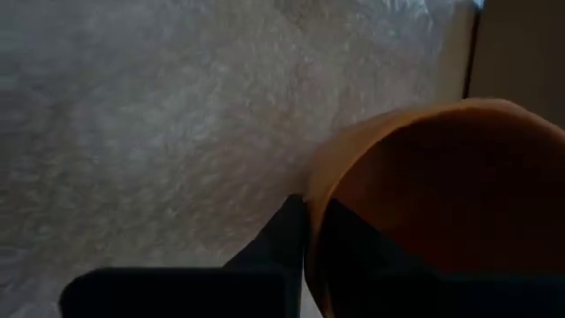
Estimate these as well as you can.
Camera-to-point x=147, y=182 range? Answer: 116 mm
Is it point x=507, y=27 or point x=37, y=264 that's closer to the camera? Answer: point x=37, y=264
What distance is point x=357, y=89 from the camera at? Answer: 211 mm
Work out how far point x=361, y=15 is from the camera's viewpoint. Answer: 218 mm
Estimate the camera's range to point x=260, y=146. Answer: 152 mm
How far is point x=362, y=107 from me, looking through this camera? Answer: 213 mm
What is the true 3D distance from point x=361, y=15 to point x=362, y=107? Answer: 72 mm
